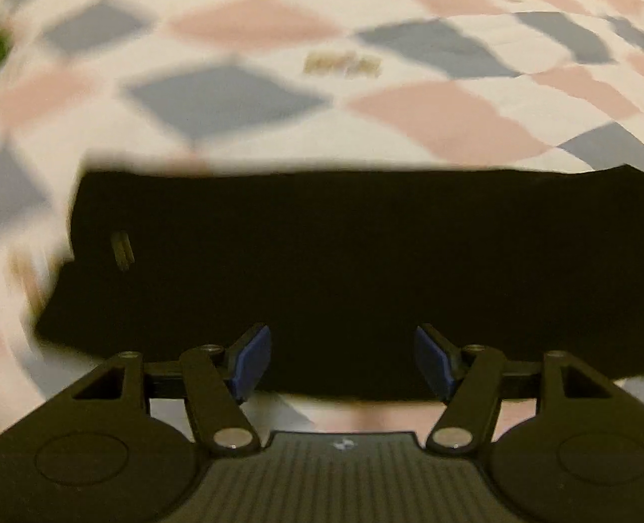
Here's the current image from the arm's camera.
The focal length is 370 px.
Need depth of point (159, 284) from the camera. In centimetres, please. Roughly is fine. 25cm
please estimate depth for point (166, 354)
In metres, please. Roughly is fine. 0.23m
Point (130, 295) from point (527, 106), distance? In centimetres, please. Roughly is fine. 44cm
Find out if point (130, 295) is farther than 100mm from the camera Yes
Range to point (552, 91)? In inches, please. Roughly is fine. 15in
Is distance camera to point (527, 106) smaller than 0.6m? Yes
